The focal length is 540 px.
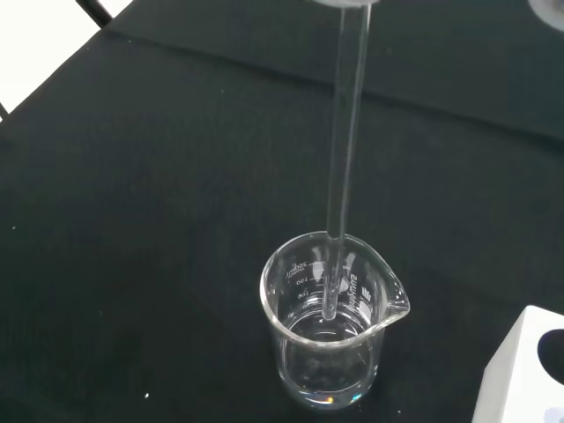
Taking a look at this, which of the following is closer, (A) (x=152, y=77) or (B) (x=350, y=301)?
(B) (x=350, y=301)

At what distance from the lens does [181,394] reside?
0.339 meters

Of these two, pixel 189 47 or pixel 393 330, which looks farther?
pixel 189 47

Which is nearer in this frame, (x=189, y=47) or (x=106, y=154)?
(x=106, y=154)

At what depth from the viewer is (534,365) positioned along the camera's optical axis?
0.841ft

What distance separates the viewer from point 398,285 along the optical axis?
0.272 metres

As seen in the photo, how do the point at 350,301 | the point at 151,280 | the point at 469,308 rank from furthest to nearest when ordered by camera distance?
the point at 151,280, the point at 469,308, the point at 350,301

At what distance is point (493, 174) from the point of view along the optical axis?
1.421ft

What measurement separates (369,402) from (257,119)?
0.874ft

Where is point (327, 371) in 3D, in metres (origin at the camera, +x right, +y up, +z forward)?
(0.022, -0.083, 0.280)

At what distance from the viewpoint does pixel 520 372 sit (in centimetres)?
25.5

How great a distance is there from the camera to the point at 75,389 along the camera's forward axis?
1.133ft

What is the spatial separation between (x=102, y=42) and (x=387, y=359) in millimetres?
438

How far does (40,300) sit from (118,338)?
0.225 feet

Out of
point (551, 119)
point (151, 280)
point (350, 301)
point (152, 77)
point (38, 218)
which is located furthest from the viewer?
point (152, 77)

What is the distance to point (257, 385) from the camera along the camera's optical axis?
340mm

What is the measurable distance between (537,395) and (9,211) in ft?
1.301

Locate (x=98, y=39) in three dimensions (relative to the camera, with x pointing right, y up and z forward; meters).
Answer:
(-0.198, 0.184, 0.577)

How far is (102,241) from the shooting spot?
415mm

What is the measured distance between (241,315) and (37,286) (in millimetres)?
152

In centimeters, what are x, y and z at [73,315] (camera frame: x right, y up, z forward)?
(-14.6, -7.2, 37.7)

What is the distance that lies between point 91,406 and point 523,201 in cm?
33.9

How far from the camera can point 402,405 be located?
1.076 feet
